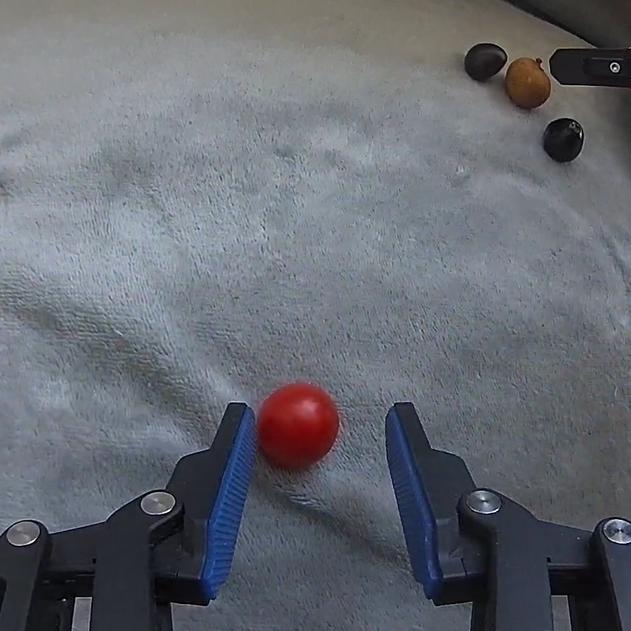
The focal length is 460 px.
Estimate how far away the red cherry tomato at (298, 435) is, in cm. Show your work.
Real size ≈ 2.6 cm
Opposite edges: (298, 382), (298, 471)
Size in pixels = 471 - 382 = 89 px
Distance from the camera = focal length · real size / size in pixels = 460 · 2.6 / 89 = 13.4 cm
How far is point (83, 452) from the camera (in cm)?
12.0
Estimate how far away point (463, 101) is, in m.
0.22
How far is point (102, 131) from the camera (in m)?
0.16
